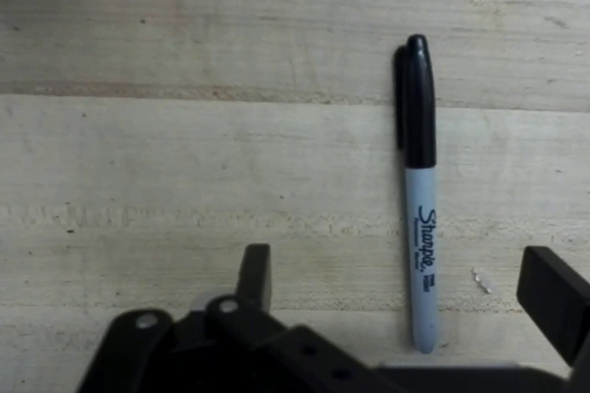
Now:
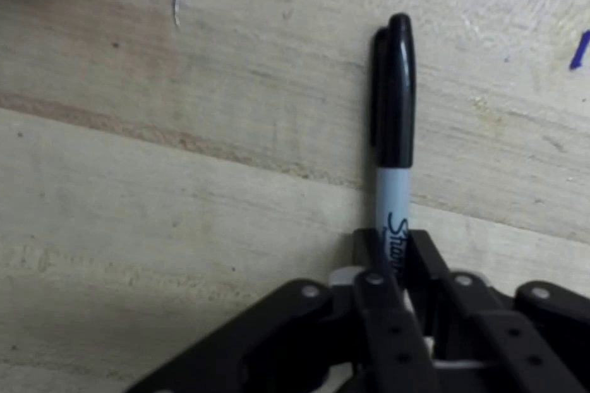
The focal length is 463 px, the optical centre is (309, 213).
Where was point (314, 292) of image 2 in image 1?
on the gripper
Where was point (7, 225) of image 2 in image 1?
[90, 194]
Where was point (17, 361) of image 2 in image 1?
[122, 304]
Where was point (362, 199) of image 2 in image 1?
[383, 112]
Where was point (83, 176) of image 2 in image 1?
[141, 140]
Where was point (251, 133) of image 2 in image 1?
[271, 73]
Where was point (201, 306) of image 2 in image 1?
[260, 234]
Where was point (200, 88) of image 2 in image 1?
[220, 42]
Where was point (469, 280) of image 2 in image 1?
on the gripper
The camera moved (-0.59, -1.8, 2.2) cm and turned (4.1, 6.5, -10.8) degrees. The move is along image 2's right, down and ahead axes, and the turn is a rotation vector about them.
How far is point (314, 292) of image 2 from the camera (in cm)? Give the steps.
Same point in image 1: it moves with the camera, so can't triangulate
Depth ≈ 11.8 cm
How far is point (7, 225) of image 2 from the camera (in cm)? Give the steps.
Same point in image 1: (90, 194)
Lens distortion: small
Corrected for the turn = (90, 194) rotated by (-4.1, -6.5, 10.8) degrees = (28, 179)
Parallax in y = 179 − 225 = -46 px
Pixels from centre = 179 − 213 = -34 px
Depth = (focal length × move down − pixels from centre × move ahead) ÷ parallax = (463 × (-1.8) − (-34) × 2.2) ÷ (-46) = (-833.4 − (-74.8)) ÷ (-46) = -758.6 ÷ (-46) = 16.5 cm
